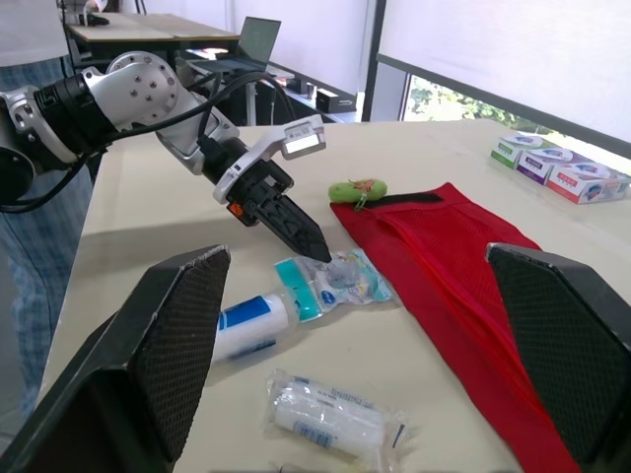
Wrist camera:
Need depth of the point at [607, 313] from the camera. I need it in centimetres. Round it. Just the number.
6
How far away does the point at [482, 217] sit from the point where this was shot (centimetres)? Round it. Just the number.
46
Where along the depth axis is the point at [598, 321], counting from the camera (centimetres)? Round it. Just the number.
6
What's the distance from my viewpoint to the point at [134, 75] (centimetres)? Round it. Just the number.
31
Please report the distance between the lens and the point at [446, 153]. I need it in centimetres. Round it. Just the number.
67
